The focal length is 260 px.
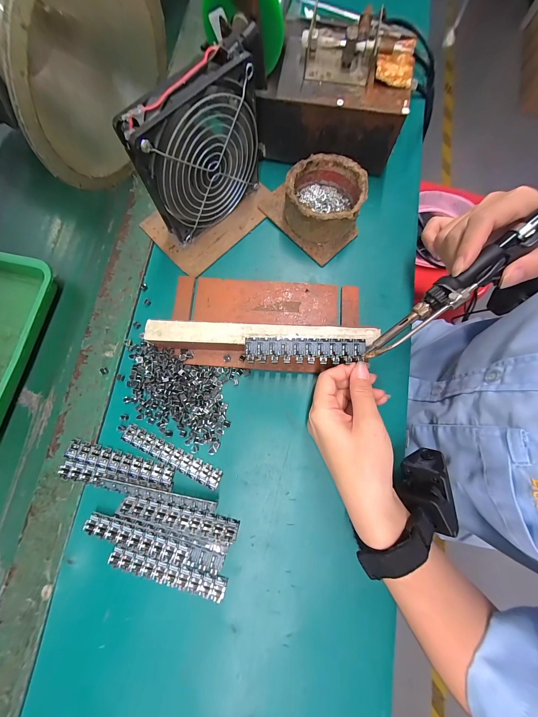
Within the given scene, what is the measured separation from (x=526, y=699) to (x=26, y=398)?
0.469 meters

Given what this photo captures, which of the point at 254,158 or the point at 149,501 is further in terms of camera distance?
the point at 254,158

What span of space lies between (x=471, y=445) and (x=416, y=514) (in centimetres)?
8.2

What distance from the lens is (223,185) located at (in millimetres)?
273

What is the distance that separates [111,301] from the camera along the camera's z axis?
0.290 m

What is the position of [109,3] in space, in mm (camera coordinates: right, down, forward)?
(-139, -309, 231)

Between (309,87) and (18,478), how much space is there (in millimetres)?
493

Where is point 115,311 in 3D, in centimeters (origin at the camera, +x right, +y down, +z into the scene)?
(-17.2, -5.1, 28.7)

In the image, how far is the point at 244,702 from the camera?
209mm

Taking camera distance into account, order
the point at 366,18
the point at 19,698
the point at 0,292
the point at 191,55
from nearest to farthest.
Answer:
the point at 19,698
the point at 366,18
the point at 0,292
the point at 191,55

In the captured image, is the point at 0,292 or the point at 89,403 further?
the point at 0,292

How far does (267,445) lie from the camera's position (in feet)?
0.839

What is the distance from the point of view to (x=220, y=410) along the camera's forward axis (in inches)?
10.17

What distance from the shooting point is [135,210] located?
1.031ft

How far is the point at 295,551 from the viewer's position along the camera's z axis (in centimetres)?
23.4

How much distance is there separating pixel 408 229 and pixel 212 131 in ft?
0.771

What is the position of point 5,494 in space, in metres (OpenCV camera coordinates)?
(-0.264, 0.137, 0.252)

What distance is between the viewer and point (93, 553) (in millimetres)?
232

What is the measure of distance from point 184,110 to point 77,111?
179mm

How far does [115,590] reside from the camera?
230 millimetres

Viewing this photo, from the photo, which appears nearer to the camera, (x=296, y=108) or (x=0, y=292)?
(x=296, y=108)

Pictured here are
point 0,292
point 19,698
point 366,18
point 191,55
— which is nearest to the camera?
point 19,698

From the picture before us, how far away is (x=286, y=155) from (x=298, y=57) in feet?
0.257
